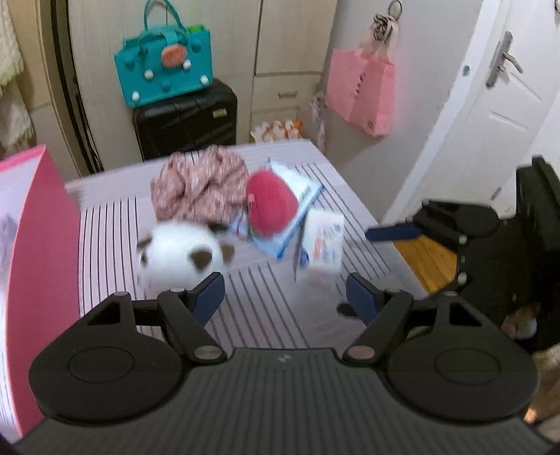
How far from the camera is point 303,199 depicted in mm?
303

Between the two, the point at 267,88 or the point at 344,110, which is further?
the point at 267,88

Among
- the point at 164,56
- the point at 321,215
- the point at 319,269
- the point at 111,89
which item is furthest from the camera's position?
the point at 111,89

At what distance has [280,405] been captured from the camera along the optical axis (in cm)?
3.8

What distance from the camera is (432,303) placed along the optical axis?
0.086 meters

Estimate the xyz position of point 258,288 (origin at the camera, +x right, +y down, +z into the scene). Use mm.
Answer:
(-22, 67, 236)

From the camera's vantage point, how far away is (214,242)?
0.193 m

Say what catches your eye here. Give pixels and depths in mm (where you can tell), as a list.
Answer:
- toy [179, 254]: 169 mm
- white door [497, 116]

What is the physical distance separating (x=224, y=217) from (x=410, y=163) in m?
0.745

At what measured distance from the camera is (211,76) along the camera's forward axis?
2.368ft

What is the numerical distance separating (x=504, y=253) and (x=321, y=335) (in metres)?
0.168

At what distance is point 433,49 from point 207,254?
801 millimetres

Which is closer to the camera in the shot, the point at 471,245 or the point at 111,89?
the point at 471,245

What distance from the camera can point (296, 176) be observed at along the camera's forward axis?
1.062 ft

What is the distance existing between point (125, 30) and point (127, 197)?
0.720m

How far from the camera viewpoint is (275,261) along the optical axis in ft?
0.846

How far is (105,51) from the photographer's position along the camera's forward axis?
22.89 inches

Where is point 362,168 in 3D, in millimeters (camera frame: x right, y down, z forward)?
(327, -196, 1014)
